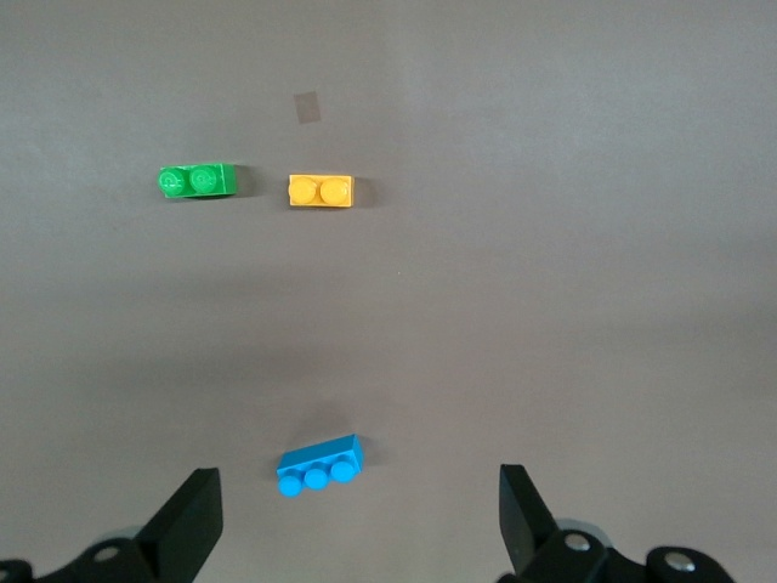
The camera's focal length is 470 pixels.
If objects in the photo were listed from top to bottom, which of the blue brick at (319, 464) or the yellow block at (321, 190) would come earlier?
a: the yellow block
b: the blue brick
a
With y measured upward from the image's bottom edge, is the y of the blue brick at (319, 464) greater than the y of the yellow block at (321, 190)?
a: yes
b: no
b
